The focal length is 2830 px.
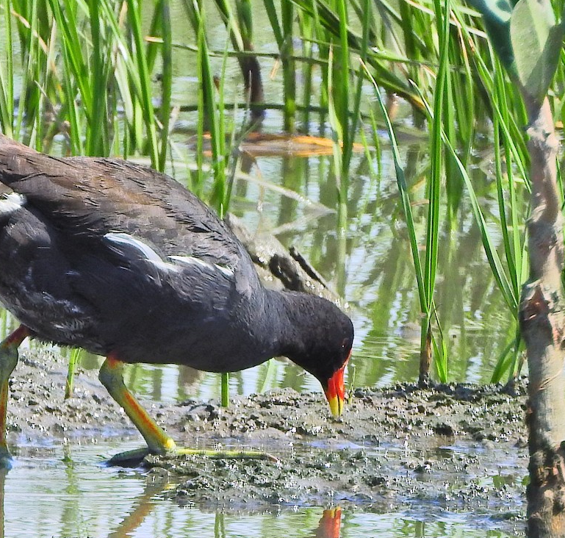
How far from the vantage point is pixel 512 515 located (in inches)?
287

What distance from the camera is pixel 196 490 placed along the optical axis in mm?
7508

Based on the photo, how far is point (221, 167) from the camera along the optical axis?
9.57 metres

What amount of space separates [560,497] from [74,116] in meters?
5.77

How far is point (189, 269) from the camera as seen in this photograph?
8356mm

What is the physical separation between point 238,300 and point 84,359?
202 centimetres

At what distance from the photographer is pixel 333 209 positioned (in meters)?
14.4

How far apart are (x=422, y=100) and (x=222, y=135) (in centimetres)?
72

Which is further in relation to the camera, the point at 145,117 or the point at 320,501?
the point at 145,117

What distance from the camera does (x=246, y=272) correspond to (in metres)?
8.78

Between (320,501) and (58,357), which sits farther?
(58,357)

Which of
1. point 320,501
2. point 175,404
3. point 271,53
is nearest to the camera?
point 320,501

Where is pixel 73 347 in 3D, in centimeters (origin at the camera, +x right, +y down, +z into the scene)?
(-64, 24, 861)

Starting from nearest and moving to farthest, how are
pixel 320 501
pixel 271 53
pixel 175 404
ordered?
pixel 320 501, pixel 175 404, pixel 271 53

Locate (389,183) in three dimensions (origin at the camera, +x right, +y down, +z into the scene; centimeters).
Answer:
(59, -47, 1568)

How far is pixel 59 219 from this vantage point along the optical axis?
8085mm

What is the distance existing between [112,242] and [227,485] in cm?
93

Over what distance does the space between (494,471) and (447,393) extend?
97cm

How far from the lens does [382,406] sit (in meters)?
9.13

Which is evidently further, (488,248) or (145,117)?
(145,117)

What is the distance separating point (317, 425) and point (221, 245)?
2.29ft

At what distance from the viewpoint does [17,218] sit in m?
7.95

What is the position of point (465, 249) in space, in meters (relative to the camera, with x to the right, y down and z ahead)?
(0.86, -0.09, 13.36)
